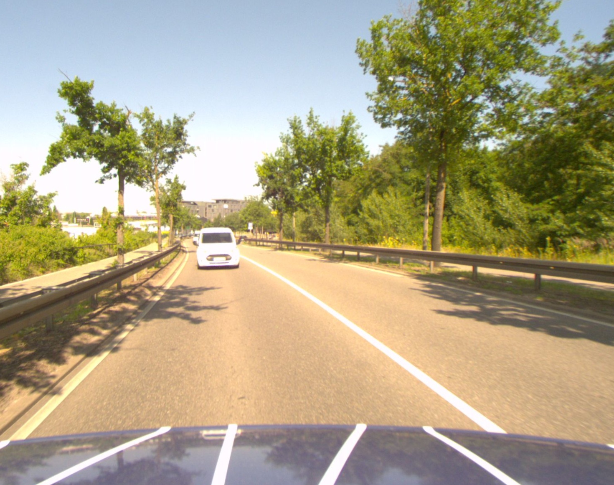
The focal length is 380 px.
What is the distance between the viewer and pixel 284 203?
3581cm

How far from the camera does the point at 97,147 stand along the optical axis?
407 inches

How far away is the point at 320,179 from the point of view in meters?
24.1

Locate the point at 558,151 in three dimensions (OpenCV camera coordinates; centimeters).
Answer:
(1416, -532, 2544)

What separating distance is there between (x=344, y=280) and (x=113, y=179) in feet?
27.1

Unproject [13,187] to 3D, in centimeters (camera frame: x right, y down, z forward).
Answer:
(-1393, -260, 1564)

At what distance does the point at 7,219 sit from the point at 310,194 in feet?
56.9

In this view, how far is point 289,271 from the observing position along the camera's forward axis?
16.0 m

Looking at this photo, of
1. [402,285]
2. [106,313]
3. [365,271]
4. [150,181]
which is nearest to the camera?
[106,313]

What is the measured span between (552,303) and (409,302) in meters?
2.74

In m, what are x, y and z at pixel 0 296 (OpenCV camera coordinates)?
(-7.73, 1.39, 8.30)

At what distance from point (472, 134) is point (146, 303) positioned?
10910 millimetres

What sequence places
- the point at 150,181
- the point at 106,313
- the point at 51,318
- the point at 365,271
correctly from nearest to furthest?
1. the point at 51,318
2. the point at 106,313
3. the point at 365,271
4. the point at 150,181

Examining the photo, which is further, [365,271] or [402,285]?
[365,271]

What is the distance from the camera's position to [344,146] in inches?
895

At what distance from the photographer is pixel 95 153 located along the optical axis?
33.7 ft

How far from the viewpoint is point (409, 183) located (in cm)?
4219

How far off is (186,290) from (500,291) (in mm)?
8107

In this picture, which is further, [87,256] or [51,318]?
[87,256]

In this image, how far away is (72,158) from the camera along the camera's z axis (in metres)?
10.0

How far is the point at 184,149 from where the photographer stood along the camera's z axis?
23830mm

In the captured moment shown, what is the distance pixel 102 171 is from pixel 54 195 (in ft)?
30.4

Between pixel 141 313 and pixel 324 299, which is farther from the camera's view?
pixel 324 299
